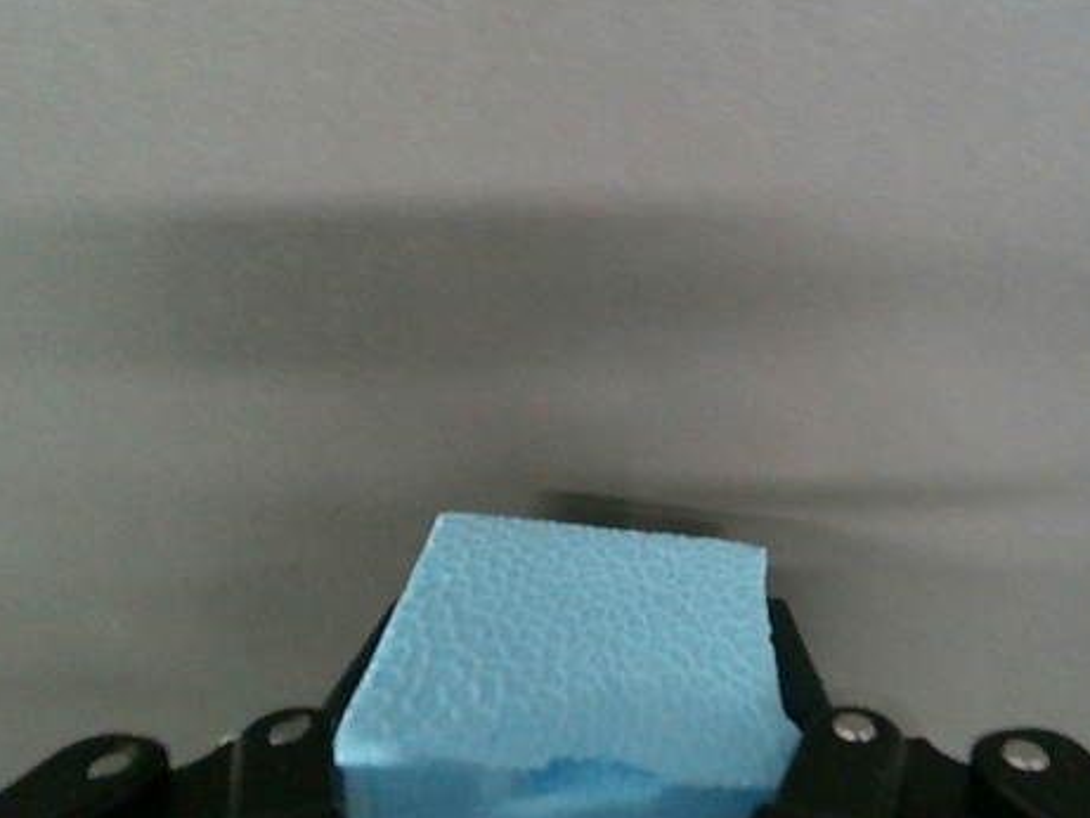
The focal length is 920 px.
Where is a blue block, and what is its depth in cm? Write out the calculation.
Position in the image: (563, 731)
Opposite edges: (351, 706), (779, 706)
Span in pixels = 779 − 351 = 428 px
Actual span ≈ 5.4 cm
Depth = focal length × actual span ÷ span in pixels = 920 × 5.4 ÷ 428 = 11.6 cm
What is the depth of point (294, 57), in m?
0.154
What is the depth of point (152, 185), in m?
0.163
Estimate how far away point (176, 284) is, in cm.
16.8
